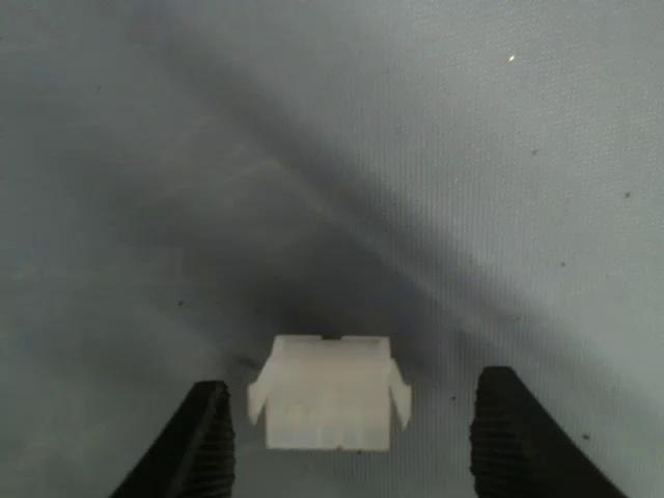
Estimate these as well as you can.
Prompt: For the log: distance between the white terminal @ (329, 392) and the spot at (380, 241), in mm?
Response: 32 mm.

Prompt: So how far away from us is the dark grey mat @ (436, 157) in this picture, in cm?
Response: 12.2 cm.

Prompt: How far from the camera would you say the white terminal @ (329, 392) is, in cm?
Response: 11.7 cm.

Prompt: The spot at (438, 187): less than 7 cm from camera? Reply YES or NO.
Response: NO.

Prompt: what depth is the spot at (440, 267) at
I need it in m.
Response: 0.129 m.

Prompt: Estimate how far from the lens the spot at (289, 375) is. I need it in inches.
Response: 4.7 in.

